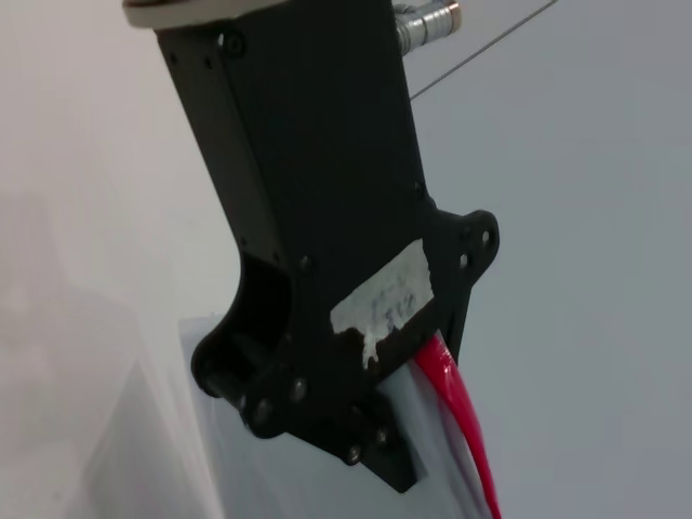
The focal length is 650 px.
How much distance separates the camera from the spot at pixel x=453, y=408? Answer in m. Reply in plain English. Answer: In this image, the depth of the spot at pixel x=453, y=408 is roughly 0.161 m.
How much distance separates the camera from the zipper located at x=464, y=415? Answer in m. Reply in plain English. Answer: In this image, the depth of the zipper located at x=464, y=415 is roughly 0.161 m.
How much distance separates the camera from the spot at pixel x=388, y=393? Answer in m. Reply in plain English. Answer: In this image, the depth of the spot at pixel x=388, y=393 is roughly 0.168 m.
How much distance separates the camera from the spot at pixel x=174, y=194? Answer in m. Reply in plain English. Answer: In this image, the depth of the spot at pixel x=174, y=194 is roughly 0.359 m.
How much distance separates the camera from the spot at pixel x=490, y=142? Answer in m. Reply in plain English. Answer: In this image, the depth of the spot at pixel x=490, y=142 is roughly 0.469 m.
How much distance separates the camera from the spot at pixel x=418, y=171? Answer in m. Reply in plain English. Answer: In this image, the depth of the spot at pixel x=418, y=171 is roughly 0.140 m.
